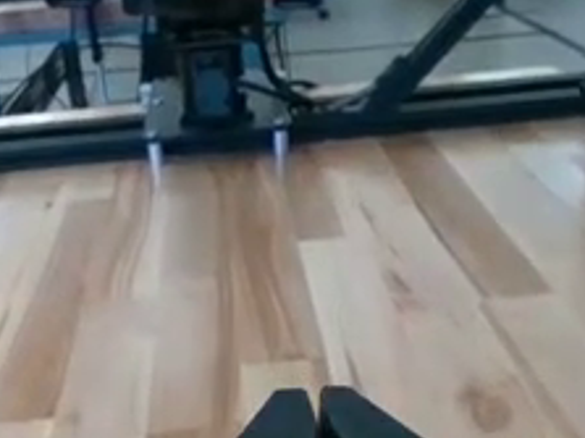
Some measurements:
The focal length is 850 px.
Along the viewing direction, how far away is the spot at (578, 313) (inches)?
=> Around 18.1 in.
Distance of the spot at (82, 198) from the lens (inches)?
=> Around 26.4 in.
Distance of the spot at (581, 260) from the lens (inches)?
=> Around 20.4 in.
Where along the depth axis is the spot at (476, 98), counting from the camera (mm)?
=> Around 786 mm.
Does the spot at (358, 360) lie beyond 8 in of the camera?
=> Yes.
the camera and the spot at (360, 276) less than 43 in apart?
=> Yes.
